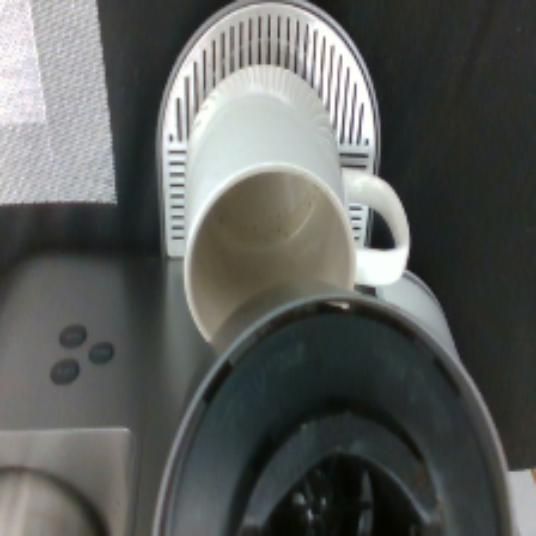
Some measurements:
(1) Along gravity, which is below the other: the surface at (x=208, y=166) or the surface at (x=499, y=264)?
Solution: the surface at (x=499, y=264)
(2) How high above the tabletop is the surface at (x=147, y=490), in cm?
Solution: around 16.1cm
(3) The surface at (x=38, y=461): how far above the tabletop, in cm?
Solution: around 13.3cm
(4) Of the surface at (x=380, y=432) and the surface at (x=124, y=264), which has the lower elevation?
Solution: the surface at (x=124, y=264)
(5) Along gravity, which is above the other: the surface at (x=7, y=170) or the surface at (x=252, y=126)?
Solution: the surface at (x=252, y=126)
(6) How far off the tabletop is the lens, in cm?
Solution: around 37.6cm
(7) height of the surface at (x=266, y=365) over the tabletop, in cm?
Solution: around 24.5cm
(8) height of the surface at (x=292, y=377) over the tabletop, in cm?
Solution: around 24.7cm
